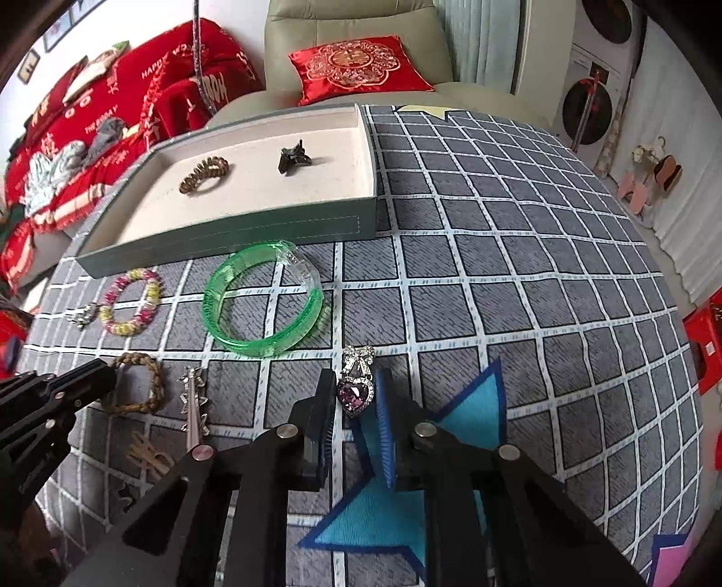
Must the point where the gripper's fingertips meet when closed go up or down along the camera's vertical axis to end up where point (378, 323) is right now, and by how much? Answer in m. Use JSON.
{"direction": "up", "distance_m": 0.028}

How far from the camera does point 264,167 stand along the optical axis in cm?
24.4

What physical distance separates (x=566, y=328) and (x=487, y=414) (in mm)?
83

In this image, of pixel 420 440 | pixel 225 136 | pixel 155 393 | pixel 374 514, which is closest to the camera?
pixel 420 440

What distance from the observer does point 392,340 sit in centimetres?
14.6

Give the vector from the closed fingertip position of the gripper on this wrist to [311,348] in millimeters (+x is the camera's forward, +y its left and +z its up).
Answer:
(16, 23, 15)

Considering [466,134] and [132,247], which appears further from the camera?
[466,134]

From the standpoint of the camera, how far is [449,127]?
0.294m

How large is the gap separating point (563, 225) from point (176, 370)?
1.058 feet

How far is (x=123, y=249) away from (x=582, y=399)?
1.120 feet

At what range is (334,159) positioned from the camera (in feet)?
0.800

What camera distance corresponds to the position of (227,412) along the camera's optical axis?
0.421ft

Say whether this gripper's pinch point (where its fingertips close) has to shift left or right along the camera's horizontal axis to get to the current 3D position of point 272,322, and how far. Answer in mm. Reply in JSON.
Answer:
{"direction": "left", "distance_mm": 47}

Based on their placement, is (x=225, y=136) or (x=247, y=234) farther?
(x=225, y=136)

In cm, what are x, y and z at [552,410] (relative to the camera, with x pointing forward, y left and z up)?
(11.6, -11.0, -5.6)

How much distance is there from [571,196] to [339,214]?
26.0 centimetres

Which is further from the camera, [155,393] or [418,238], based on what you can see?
[418,238]

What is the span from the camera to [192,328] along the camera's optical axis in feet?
0.511

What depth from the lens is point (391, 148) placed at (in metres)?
0.256

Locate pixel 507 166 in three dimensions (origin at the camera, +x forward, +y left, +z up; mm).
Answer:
(241, -169, 155)

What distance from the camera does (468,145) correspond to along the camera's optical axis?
0.870 feet

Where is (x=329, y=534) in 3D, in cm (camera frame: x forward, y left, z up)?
(9.6, 1.1, -10.3)

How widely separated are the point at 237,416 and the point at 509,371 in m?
0.146

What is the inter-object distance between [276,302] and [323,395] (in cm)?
8.2

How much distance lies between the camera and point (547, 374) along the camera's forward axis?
0.421ft

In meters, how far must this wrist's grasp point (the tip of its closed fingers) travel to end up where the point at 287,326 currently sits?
0.046

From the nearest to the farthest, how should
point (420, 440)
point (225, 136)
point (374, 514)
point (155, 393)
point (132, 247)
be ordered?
point (420, 440) → point (374, 514) → point (155, 393) → point (132, 247) → point (225, 136)
